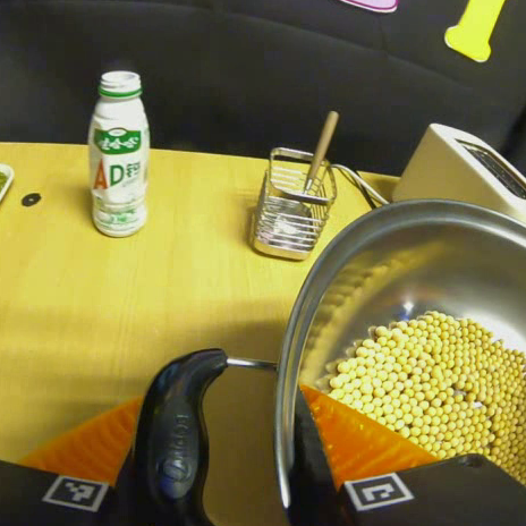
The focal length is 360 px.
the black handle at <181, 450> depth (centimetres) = 8.6
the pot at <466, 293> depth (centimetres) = 21.7
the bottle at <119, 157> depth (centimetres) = 34.3
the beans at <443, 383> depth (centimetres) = 17.3
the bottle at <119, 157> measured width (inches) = 2.4
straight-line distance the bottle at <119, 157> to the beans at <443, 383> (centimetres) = 34.8
